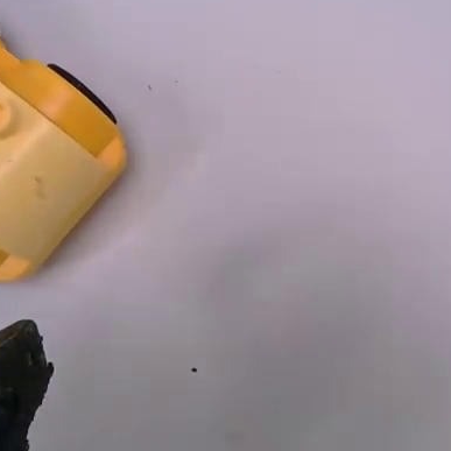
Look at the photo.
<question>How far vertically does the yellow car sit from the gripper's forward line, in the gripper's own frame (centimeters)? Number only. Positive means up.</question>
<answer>3.0</answer>
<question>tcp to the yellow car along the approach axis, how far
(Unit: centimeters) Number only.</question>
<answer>3.3</answer>
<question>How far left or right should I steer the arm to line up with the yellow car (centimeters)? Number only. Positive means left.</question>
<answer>6.4</answer>
